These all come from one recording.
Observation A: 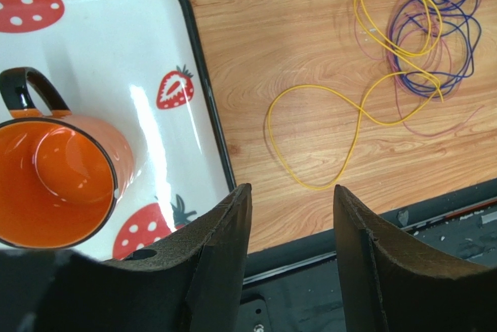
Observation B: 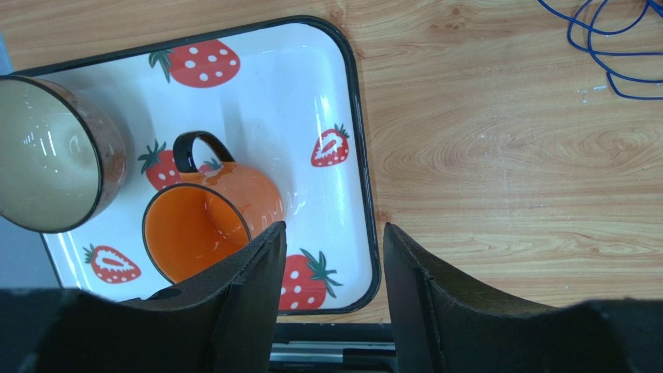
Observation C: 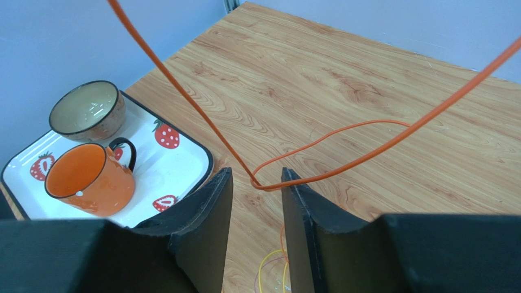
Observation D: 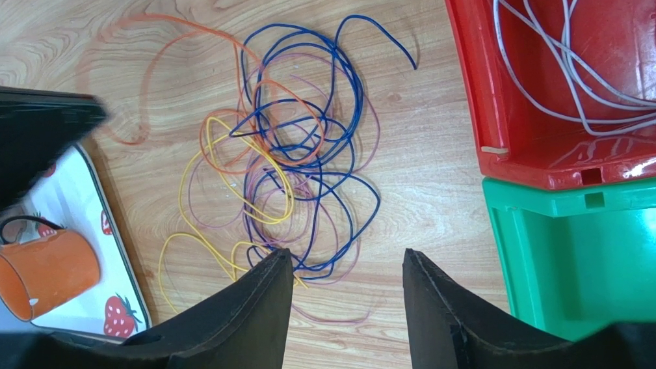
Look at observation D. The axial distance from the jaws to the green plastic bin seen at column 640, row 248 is 0.052 m.
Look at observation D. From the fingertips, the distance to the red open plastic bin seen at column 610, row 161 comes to 0.115 m.
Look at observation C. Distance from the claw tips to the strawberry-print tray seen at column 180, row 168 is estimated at 0.321 m.
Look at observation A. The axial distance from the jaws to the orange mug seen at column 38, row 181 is 0.073 m.
